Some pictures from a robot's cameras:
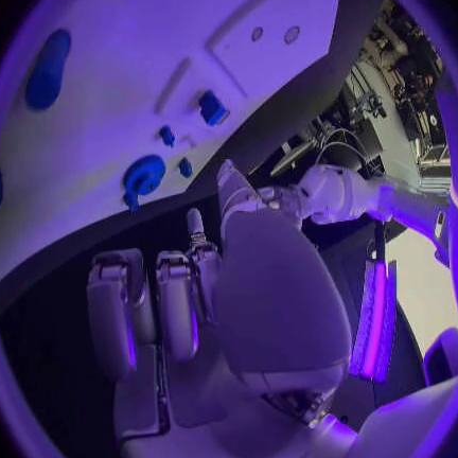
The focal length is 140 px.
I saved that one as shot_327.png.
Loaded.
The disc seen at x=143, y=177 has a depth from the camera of 16.5 centimetres.
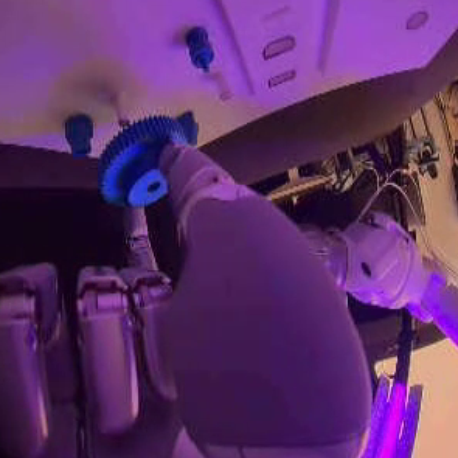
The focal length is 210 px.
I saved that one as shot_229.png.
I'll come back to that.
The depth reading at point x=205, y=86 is 15.7 centimetres.
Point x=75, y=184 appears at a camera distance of 24.2 centimetres.
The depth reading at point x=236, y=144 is 31.5 centimetres.
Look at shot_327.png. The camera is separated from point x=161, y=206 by 35.7 centimetres.
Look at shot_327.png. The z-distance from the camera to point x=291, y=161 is 145.3 centimetres.
